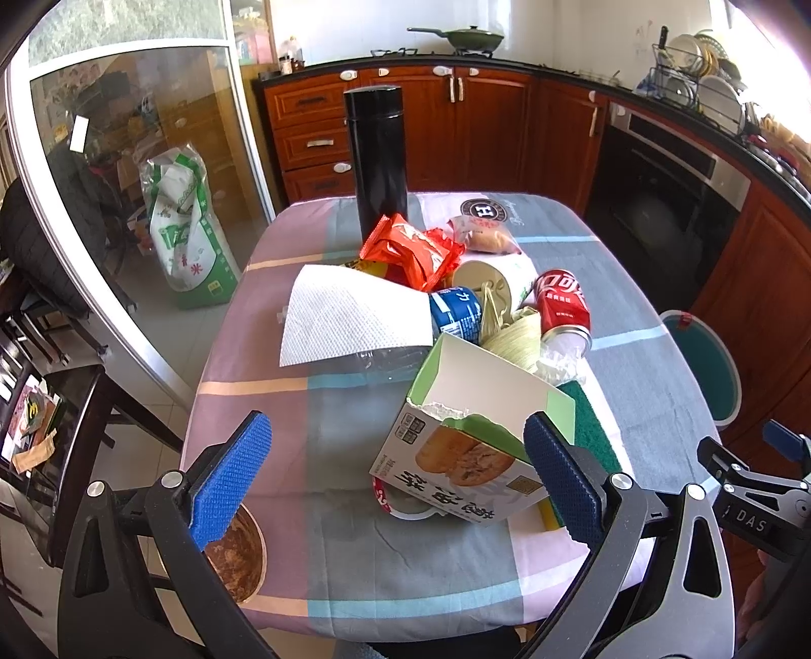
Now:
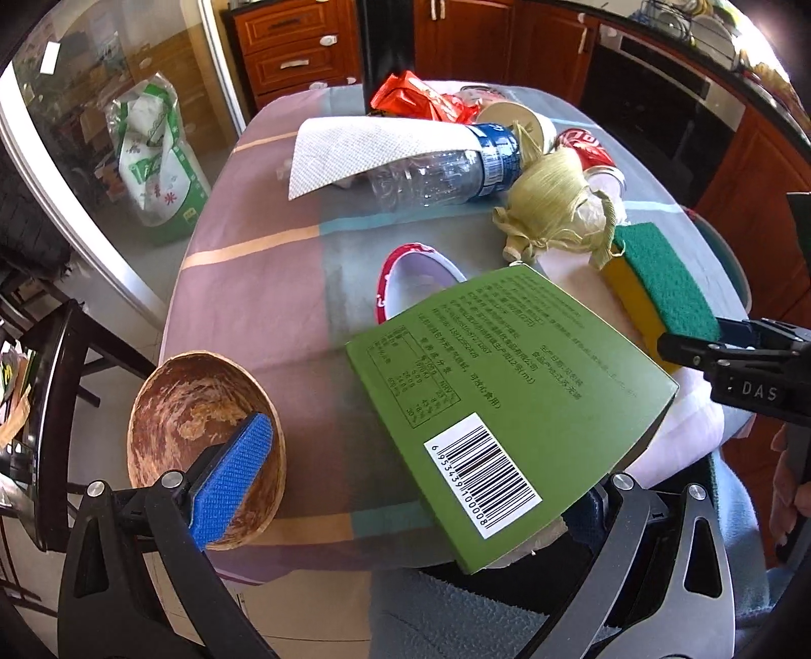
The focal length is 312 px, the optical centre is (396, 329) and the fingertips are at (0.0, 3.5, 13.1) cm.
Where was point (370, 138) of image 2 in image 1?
[345, 317]
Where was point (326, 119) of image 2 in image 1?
[320, 266]
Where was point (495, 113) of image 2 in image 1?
[467, 272]
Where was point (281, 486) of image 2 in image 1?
[259, 579]
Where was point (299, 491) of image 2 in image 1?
[274, 582]
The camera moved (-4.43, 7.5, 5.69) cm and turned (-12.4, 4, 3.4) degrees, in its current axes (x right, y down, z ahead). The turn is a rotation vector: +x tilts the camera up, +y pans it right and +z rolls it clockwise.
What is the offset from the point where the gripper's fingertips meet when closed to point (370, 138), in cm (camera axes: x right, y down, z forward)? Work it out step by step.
Same point in image 1: (345, 317)
Lens distortion: too large to triangulate
Depth ≈ 19.4 cm
Right of the camera ≈ -1.8 cm
Down from the camera ≈ -13.8 cm
From the fingertips = (right, down, depth) - fingertips = (-1.8, -13.8, 19.4) - (0.0, 3.5, 13.1) = (-1.8, -17.3, 6.3) cm
Would closing now pinch that exact spot? no
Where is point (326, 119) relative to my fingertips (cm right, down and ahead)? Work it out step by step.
Same point in image 1: (320, 266)
Lens distortion: too large to triangulate
Depth ≈ 23.5 cm
Right of the camera ≈ -6.4 cm
Down from the camera ≈ -19.3 cm
From the fingertips = (right, down, depth) - fingertips = (-6.4, -19.3, 23.5) - (0.0, 3.5, 13.1) = (-6.4, -22.8, 10.4) cm
Would closing now pinch that exact spot? no
